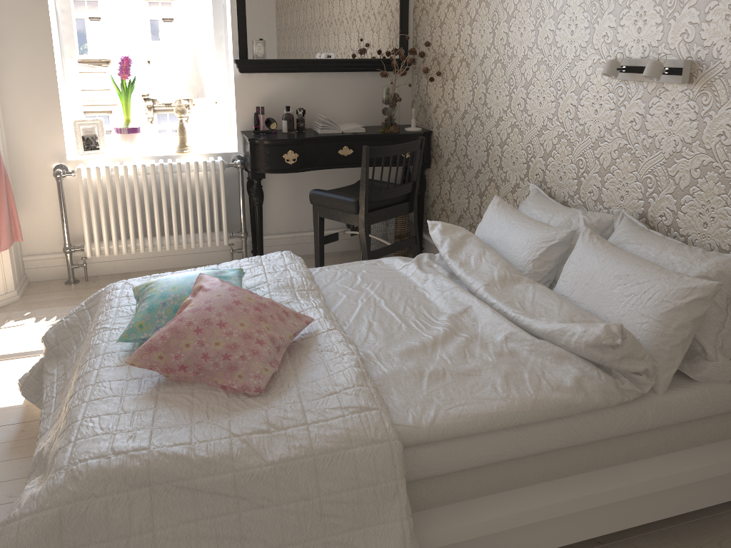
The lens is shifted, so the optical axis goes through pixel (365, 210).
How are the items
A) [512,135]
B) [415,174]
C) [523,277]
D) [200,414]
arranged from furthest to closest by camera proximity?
[415,174]
[512,135]
[523,277]
[200,414]

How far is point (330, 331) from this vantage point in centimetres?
176

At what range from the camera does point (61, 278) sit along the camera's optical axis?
3.68 m

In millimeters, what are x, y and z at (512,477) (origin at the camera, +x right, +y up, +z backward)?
(352, -638, -1503)

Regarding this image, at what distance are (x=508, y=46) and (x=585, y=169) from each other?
30.7 inches

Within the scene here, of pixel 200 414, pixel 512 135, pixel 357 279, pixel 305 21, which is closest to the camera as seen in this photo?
pixel 200 414

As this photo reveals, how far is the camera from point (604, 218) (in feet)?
7.33

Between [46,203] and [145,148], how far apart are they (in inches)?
25.9

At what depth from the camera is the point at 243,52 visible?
3.68m

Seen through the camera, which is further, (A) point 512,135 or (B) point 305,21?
(B) point 305,21

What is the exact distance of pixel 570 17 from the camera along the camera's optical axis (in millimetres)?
2452

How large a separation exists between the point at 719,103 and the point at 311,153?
218cm

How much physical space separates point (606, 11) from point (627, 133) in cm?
45

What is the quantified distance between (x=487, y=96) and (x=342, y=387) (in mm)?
2037

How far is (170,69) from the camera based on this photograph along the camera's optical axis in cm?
354

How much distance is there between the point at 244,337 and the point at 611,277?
1.07 meters

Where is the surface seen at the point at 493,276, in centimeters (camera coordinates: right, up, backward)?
(43, -22, -212)

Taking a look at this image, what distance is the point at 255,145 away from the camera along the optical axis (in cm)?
350

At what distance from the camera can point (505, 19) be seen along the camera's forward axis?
2910 millimetres

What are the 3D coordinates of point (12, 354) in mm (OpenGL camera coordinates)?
(-1549, -634, -2765)

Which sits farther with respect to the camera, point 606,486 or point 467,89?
point 467,89

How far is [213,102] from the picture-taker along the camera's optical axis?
3.96 m

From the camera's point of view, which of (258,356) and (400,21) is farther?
(400,21)
